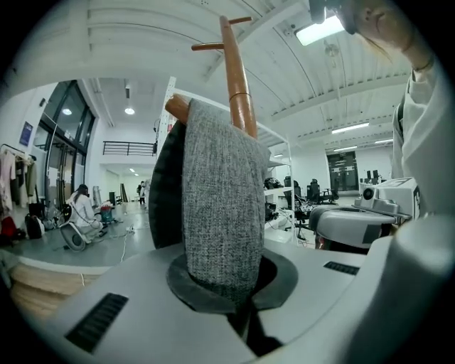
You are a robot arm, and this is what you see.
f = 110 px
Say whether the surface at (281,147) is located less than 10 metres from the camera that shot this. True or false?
True

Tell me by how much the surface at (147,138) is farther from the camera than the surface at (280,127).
Looks like 2.00 metres.

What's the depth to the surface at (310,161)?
Somewhere near 4.29 metres.

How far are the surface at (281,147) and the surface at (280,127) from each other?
About 2.19 metres apart.

